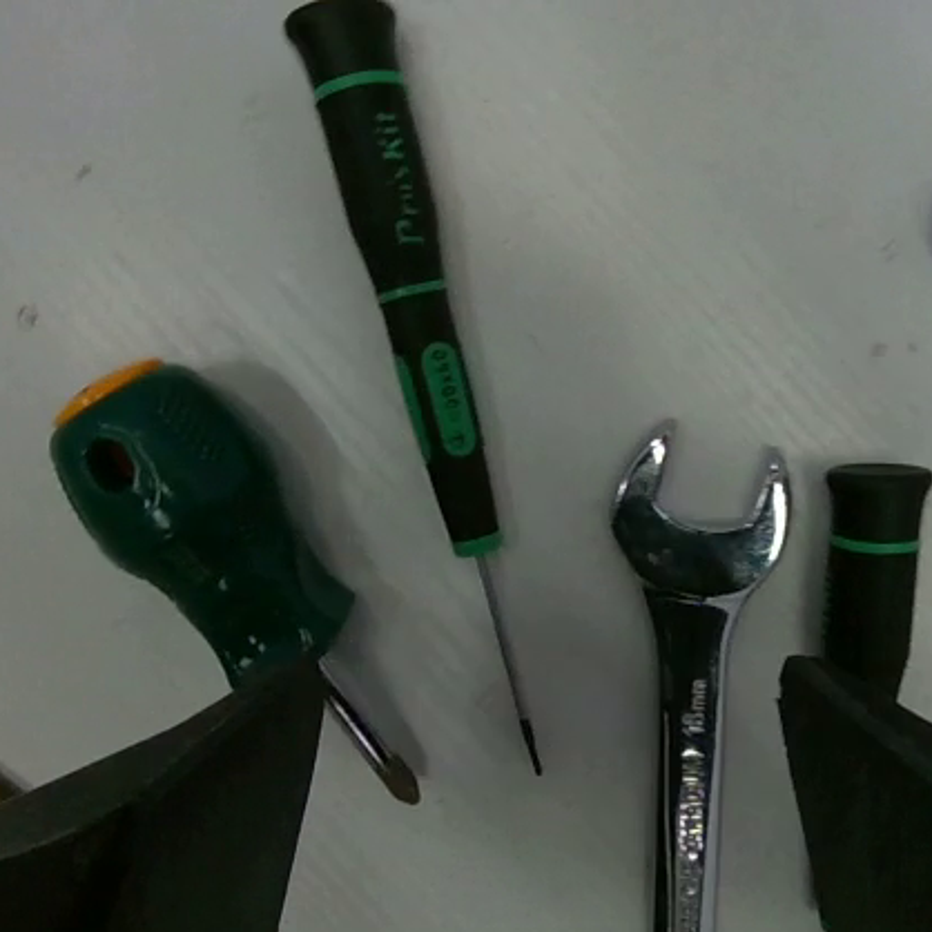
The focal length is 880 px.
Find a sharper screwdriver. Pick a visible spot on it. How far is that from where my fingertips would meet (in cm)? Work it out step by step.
Where the fingertips would meet: at (545, 679), depth ≈ 14.9 cm
Sharper screwdriver: at (875, 540), depth ≈ 15.9 cm
Ahead = object depth - fingertip depth = 15.9 - 14.9 = 1.0 cm
Right of the fingertips ≈ 6.0 cm
Down from the fingertips ≈ -2.3 cm
Straight-line distance = √(ahead² + right² + down²) = √(1.0² + 6.0² + (-2.3)²) = 6.5 cm
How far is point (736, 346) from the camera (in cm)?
16.7
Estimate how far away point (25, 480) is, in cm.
17.5
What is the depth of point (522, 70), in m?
0.16
